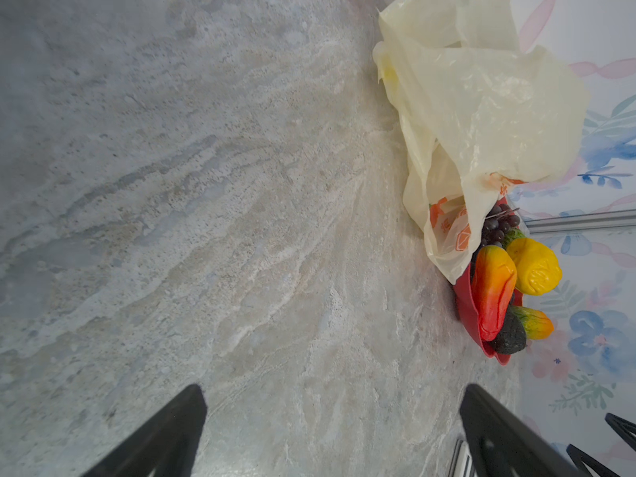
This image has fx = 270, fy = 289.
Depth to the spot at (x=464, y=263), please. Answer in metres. 0.26
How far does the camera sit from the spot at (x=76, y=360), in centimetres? 14
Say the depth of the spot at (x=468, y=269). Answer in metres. 0.32
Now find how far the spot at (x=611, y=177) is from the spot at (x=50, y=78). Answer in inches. 33
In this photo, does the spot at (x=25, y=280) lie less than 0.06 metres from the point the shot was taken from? No.
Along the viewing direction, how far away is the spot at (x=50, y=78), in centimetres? 14
